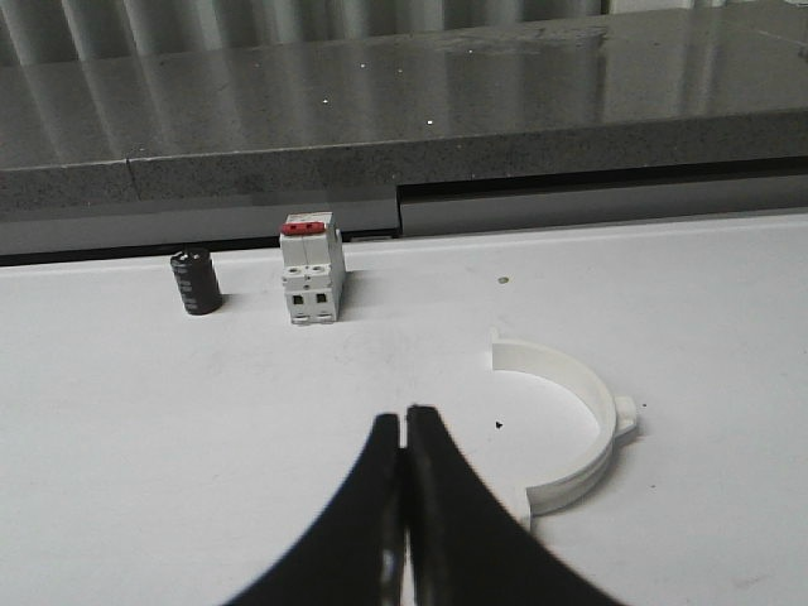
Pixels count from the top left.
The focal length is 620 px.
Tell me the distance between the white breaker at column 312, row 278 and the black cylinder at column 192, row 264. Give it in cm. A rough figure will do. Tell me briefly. Somewhere around 10 centimetres.
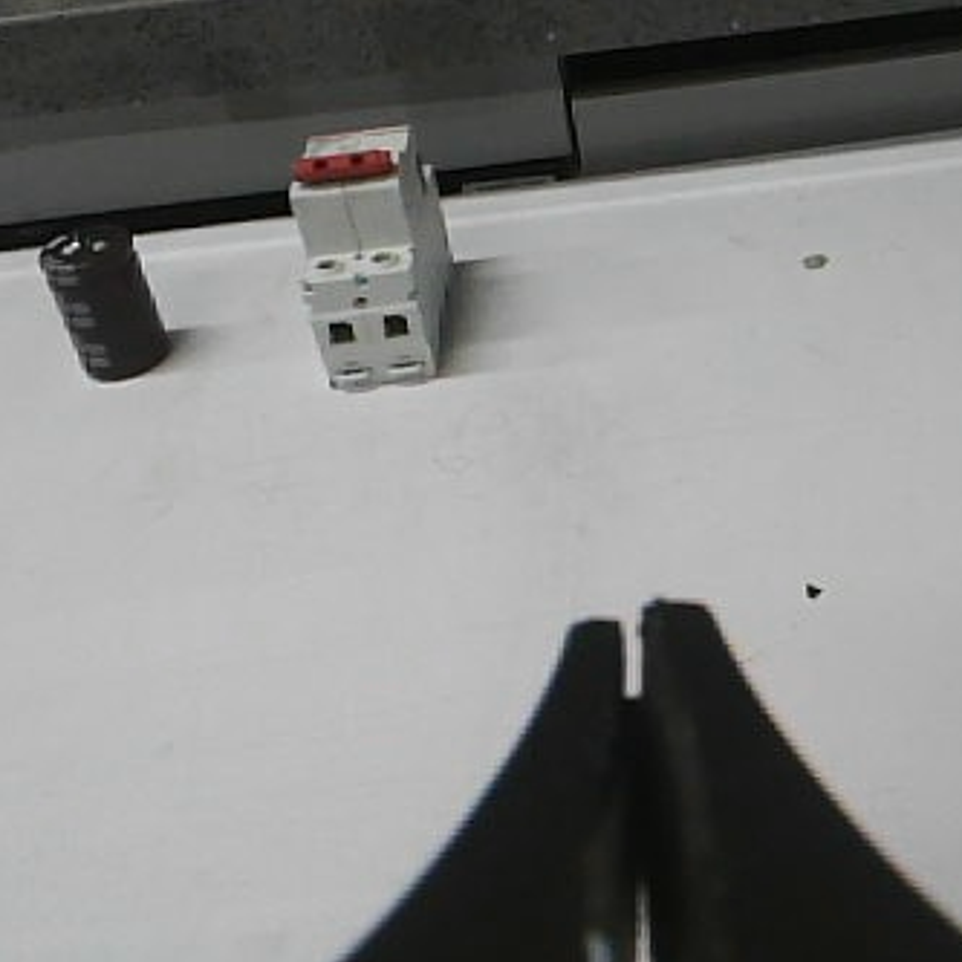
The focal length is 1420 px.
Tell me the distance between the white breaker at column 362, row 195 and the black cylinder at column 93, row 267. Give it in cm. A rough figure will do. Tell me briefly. Somewhere around 10 centimetres.
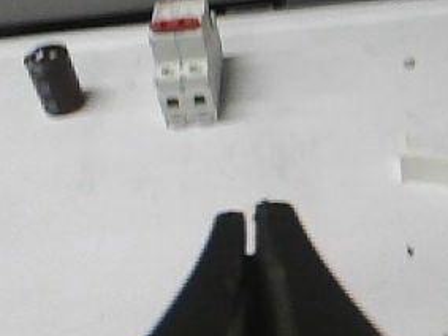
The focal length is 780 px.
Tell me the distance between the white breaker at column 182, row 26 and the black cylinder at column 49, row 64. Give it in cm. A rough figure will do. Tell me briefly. Somewhere around 10 centimetres.
